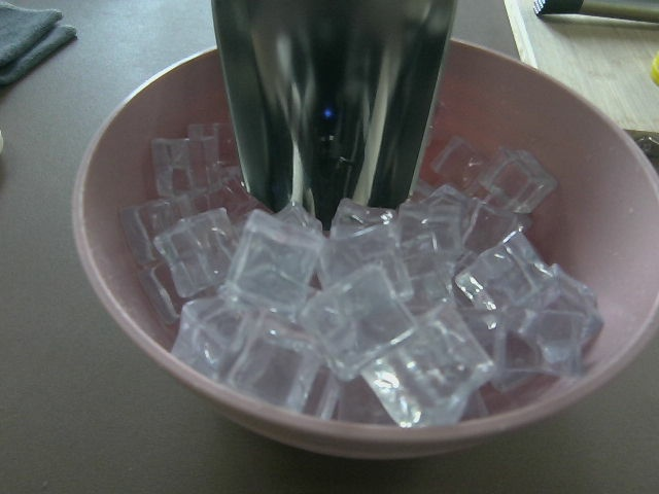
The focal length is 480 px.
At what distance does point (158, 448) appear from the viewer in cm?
19.8

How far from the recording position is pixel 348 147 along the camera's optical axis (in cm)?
20.1

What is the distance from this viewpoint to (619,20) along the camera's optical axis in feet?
1.43

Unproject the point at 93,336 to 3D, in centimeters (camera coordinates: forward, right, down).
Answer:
(23.1, -11.4, 4.2)

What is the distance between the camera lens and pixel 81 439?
19.9cm

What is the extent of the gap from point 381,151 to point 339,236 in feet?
0.23

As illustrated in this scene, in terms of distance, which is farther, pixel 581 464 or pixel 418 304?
pixel 581 464

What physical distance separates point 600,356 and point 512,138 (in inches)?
4.60

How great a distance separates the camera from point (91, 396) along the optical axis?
8.32 inches

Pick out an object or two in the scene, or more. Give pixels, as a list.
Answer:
- clear ice cubes (350,310)

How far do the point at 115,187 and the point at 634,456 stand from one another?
0.24 meters

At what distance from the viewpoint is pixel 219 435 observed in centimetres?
20.2

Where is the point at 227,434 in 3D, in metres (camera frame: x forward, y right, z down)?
(0.203, -0.044, 0.078)

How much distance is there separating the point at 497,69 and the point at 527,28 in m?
0.26

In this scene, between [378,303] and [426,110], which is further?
[426,110]

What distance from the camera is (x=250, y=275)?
0.14 m

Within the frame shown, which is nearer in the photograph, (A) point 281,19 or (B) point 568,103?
(A) point 281,19

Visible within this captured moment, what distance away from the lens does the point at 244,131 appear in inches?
8.15
